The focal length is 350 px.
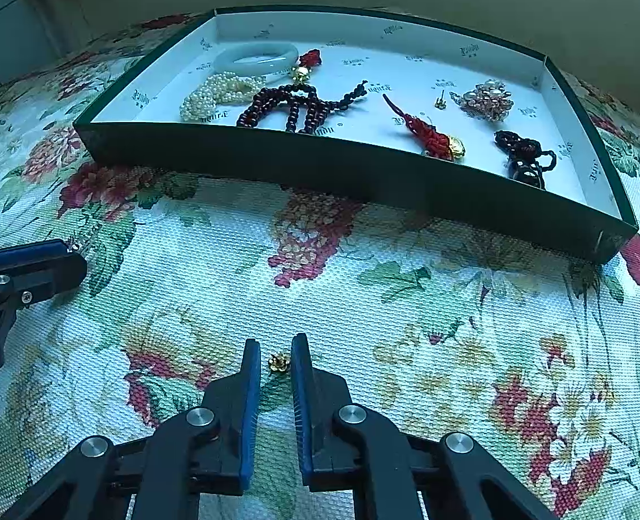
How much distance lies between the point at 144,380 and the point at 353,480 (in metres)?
0.095

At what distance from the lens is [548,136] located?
20.9 centimetres

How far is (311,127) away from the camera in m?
0.186

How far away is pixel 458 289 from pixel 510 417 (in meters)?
0.060

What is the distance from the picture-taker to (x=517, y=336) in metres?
0.131

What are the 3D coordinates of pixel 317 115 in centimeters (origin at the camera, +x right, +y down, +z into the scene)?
(0.0, -8.6, 19.4)

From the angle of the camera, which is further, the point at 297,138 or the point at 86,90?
the point at 86,90

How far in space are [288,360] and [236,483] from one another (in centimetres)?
6.5

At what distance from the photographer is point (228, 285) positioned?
0.474 ft

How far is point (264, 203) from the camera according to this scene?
0.557ft

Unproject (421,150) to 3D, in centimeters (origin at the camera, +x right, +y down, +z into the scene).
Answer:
(6.1, -6.4, 19.1)

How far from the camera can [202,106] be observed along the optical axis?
0.652 ft

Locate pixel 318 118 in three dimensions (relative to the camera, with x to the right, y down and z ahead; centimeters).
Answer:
(0.1, -8.3, 19.2)

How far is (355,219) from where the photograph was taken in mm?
164

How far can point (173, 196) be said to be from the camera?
0.569ft

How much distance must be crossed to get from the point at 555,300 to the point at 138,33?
598mm

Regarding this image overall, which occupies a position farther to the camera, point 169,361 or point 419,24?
point 419,24

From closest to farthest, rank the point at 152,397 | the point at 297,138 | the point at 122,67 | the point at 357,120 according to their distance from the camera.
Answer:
the point at 152,397
the point at 297,138
the point at 357,120
the point at 122,67

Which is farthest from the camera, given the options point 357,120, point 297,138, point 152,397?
point 357,120

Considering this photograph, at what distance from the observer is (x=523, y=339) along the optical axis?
0.130 m

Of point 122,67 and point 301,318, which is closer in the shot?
point 301,318

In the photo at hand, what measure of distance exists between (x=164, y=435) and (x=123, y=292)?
0.097 metres

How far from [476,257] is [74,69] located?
476 mm
